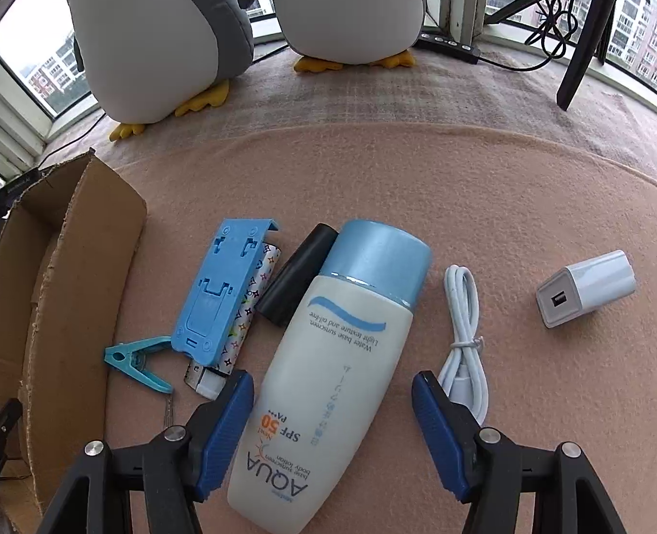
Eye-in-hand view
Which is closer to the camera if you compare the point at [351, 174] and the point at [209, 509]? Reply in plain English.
The point at [209, 509] is closest.
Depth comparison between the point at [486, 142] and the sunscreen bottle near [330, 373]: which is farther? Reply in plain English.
The point at [486, 142] is further.
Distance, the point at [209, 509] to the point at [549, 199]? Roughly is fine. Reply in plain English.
Around 264 mm.
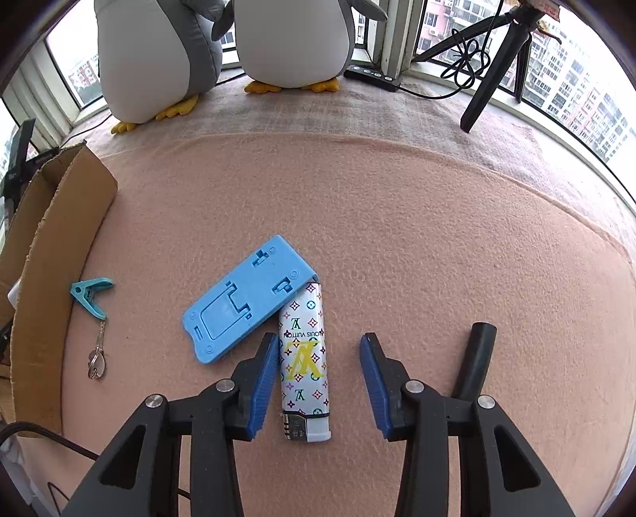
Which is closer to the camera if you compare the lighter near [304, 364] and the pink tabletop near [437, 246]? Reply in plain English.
The lighter is closest.
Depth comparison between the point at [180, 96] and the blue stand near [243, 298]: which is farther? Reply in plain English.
The point at [180, 96] is further.
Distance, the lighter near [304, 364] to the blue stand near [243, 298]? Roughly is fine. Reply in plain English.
Around 47 mm.
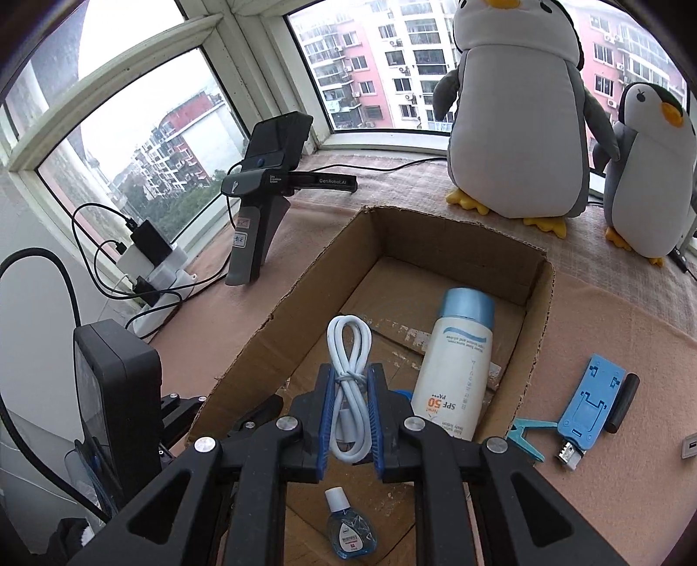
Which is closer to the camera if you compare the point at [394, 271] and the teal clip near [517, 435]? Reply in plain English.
The teal clip near [517, 435] is closest.
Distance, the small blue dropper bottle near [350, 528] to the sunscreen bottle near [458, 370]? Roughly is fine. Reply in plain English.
Around 126 mm.
